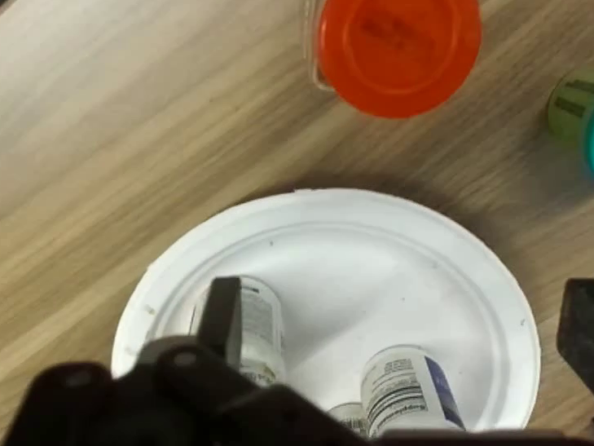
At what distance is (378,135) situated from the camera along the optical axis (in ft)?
0.91

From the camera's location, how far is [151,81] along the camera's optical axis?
0.26 m

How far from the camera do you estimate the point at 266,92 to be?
26.7 cm

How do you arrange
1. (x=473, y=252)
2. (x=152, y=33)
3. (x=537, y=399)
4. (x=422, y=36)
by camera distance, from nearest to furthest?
1. (x=422, y=36)
2. (x=152, y=33)
3. (x=473, y=252)
4. (x=537, y=399)

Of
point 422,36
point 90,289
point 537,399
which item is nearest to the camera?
point 422,36

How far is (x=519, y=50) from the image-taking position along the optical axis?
0.26 m

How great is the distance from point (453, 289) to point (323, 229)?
7.6 centimetres

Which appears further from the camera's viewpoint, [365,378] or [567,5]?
[365,378]

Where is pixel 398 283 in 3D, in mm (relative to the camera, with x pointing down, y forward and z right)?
(31, 306, 51)

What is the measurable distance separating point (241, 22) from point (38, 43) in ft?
0.29

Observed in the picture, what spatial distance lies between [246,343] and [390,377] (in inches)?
3.56

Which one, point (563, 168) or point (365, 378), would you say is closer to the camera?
point (563, 168)

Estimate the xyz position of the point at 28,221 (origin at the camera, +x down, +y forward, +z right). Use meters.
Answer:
(-0.001, 0.287, -0.129)

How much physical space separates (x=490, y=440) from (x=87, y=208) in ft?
0.77

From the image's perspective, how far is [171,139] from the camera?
0.27 m

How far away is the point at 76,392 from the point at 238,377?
2.8 centimetres

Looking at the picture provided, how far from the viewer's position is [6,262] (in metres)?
0.30

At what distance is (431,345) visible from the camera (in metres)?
0.32

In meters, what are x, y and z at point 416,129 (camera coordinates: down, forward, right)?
(-0.043, 0.276, 0.055)

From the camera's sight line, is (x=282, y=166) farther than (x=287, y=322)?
No

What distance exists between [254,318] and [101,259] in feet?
0.28

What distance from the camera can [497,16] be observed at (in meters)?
0.26

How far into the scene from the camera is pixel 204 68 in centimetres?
26.2
